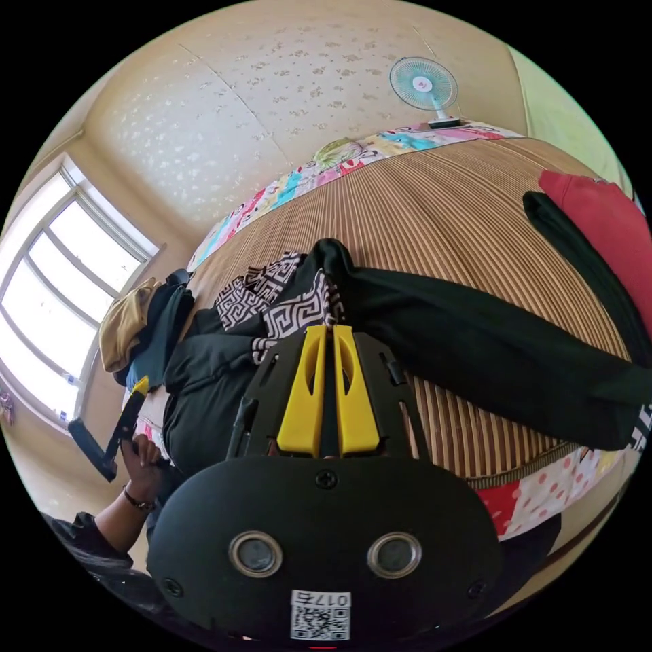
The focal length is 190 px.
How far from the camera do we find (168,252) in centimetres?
139.6

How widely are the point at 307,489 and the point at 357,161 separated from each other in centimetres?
101.0

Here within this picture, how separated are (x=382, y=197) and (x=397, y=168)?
222 mm

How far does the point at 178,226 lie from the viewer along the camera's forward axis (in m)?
1.415

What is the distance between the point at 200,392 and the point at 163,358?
327mm

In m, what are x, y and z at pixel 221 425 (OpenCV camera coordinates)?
(-0.155, 0.139, 0.241)

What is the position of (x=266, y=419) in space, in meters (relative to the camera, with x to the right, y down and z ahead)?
(-0.022, 0.032, 0.065)

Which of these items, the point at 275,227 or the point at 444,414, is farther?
the point at 275,227

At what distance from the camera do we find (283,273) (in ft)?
1.197

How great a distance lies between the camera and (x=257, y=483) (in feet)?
0.136

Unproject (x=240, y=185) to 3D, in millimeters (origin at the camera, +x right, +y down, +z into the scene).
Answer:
(-698, -1207, 1200)

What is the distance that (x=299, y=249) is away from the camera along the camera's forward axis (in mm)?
408

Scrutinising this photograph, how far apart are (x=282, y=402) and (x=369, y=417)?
0.113 feet

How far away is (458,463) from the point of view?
107 mm

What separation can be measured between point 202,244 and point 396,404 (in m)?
1.770

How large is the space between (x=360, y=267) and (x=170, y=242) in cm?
213.1

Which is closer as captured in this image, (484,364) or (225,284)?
(484,364)

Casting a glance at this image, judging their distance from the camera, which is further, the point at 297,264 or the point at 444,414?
the point at 297,264

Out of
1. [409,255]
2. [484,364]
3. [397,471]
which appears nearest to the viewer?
[397,471]

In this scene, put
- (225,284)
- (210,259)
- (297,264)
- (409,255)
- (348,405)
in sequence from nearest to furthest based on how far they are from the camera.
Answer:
(348,405)
(409,255)
(297,264)
(225,284)
(210,259)

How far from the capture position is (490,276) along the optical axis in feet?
0.552

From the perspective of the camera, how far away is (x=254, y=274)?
0.418 m

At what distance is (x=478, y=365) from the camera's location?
13.0cm
